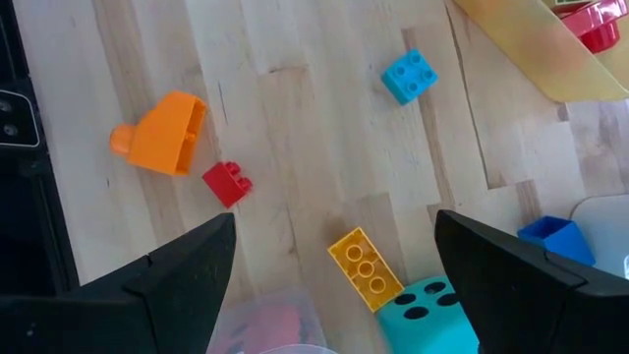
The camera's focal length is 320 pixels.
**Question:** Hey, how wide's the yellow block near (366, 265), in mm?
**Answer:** Approximately 34 mm.

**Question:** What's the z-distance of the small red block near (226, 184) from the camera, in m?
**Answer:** Its depth is about 0.244 m.

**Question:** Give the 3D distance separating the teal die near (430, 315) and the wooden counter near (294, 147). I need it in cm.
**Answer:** Just about 16.6 cm.

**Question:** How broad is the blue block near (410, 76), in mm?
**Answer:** 37 mm

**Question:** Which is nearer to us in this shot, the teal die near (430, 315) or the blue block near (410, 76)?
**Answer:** That would be the teal die.

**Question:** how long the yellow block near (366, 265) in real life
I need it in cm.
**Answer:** About 6.5 cm, I think.

